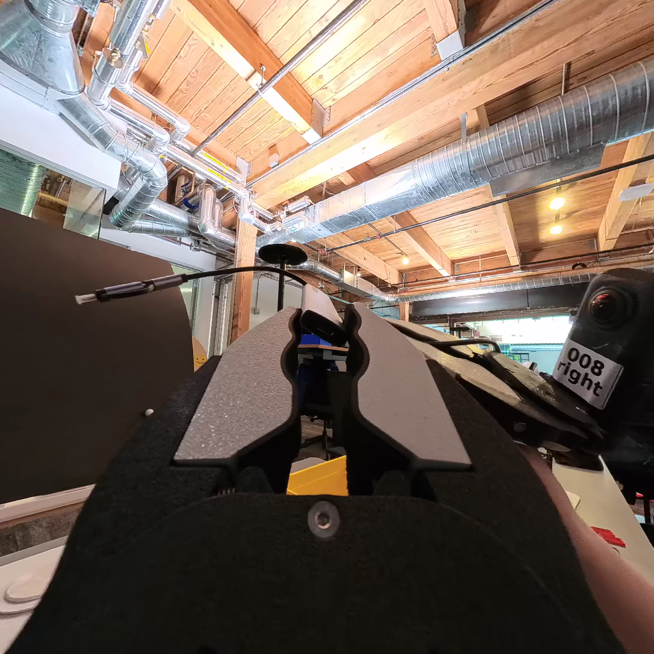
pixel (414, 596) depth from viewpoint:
0.04m
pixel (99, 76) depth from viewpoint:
1.80m
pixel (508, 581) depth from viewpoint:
0.04m
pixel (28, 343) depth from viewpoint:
0.34m
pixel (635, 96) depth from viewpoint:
1.61m
